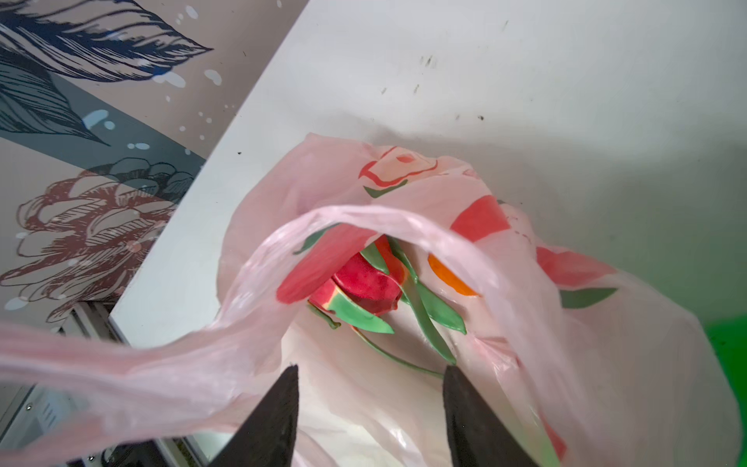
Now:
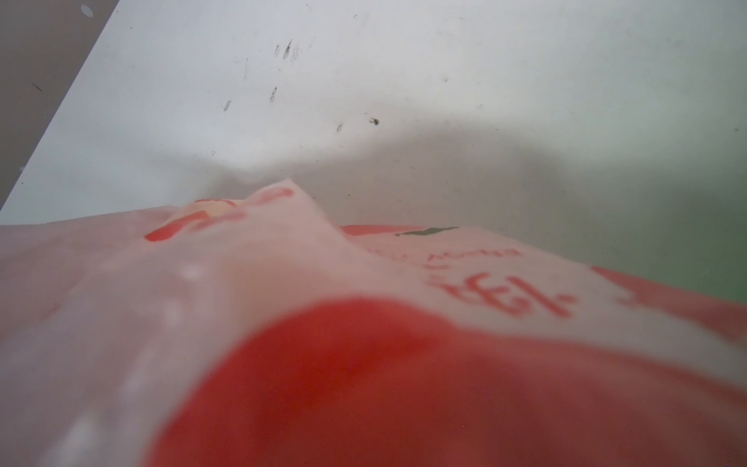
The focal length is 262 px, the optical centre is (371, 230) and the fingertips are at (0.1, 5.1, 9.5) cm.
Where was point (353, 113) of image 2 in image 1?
[467, 111]
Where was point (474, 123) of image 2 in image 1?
[543, 130]
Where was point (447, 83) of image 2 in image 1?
[531, 102]
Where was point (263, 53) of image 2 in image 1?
[412, 60]
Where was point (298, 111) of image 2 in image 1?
[432, 103]
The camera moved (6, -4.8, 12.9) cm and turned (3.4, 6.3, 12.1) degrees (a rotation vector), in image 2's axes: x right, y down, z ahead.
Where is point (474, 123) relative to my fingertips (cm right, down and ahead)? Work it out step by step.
In image 1: (543, 130)
Lens distortion: small
Without the rotation = (543, 130) rotated by (-3.4, -6.3, -12.1) degrees = (481, 124)
Parallax in x = 481 - 474 = 7 px, too small to triangulate
Depth ≈ 15.4 cm
Right of the camera ≈ 6.0 cm
Down from the camera ≈ -5.9 cm
From the fingertips = (right, down, depth) - fingertips = (6.0, -5.9, 15.4) - (0.1, 5.1, 9.5) = (5.9, -11.0, 5.9) cm
Between the fingers? no
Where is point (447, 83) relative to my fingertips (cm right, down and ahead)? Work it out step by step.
In image 1: (531, 102)
Lens distortion: small, but non-square pixels can throw off triangulation
Depth ≈ 16.4 cm
Right of the camera ≈ 4.8 cm
Down from the camera ≈ -8.6 cm
From the fingertips = (right, down, depth) - fingertips = (4.8, -8.6, 16.4) - (0.1, 5.1, 9.5) = (4.7, -13.7, 6.9) cm
Between the fingers? no
